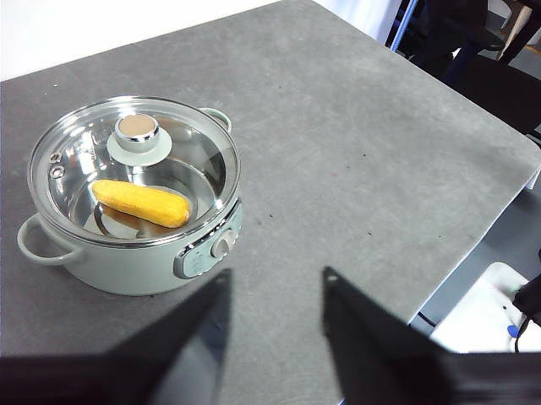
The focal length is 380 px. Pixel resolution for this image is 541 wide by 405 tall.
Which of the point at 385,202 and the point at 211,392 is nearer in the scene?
the point at 211,392

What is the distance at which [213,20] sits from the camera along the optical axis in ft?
3.156

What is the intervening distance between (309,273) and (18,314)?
379mm

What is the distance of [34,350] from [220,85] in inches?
22.49

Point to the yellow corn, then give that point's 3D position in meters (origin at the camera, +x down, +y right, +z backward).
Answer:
(139, 204), at (0.002, -0.175, -0.493)

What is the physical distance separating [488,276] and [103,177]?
0.607 metres

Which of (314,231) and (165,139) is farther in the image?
(314,231)

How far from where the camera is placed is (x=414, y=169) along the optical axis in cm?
73.6

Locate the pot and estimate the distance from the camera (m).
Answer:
(128, 253), 0.403 m

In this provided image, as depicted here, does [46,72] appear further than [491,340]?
Yes

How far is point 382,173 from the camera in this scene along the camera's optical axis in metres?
0.717

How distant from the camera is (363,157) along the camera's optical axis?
2.413ft

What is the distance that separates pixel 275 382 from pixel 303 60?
0.715m

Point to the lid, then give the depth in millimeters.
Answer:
(134, 139), 412 millimeters

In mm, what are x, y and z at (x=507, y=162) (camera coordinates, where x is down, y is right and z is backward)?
(-84, 473, -791)

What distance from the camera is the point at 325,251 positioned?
1.948ft

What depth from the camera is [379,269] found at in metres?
0.587

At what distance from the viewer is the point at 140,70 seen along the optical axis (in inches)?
31.01

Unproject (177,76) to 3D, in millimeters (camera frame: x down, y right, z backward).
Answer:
(-263, -204, -796)

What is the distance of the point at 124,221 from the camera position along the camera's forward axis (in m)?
0.521
